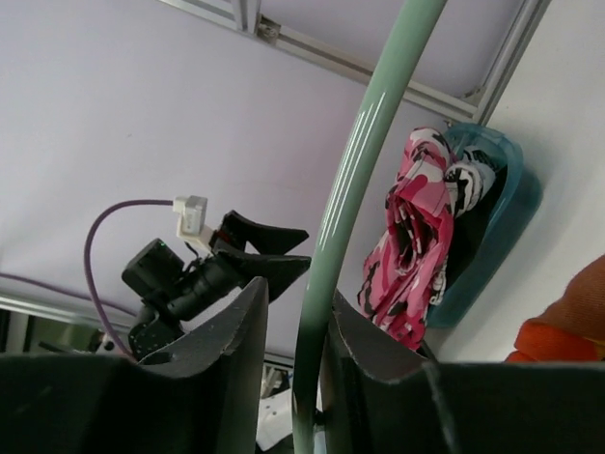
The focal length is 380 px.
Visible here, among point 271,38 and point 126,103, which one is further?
point 126,103

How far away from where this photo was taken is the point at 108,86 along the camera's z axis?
0.687 meters

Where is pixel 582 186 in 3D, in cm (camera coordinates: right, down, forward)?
(37.3, -5.3, 50.0)

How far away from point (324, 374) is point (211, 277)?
397 mm

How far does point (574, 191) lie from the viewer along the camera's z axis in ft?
1.671

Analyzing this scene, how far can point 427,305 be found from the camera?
58.0cm

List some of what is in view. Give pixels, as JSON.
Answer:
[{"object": "hanger", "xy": [356, 178]}]

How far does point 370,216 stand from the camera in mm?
851

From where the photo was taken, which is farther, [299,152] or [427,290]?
[299,152]

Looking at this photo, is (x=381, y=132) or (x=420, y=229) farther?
(x=420, y=229)

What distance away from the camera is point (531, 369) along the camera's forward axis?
0.034 metres

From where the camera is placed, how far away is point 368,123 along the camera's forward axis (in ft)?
0.274

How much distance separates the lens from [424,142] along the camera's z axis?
0.589 metres

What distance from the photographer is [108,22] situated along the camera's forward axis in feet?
2.122

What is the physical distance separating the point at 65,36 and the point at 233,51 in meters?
0.290

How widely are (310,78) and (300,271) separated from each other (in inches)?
16.33

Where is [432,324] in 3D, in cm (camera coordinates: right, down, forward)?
(22.1, 16.5, 64.1)

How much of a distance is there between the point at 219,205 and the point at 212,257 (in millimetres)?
343
